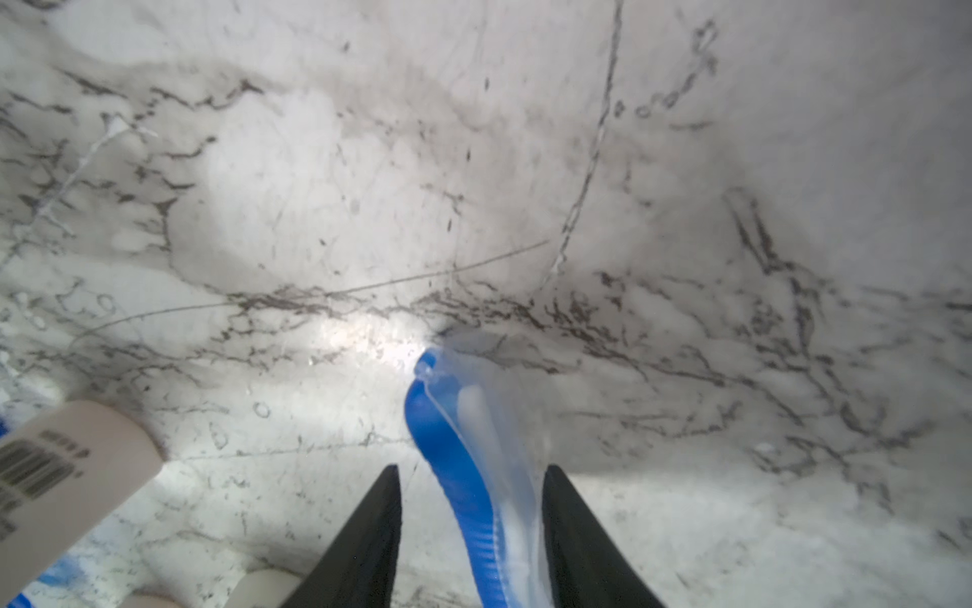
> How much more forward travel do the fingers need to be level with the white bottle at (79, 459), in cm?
0.7 centimetres
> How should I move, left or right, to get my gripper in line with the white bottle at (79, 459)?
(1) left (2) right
(1)
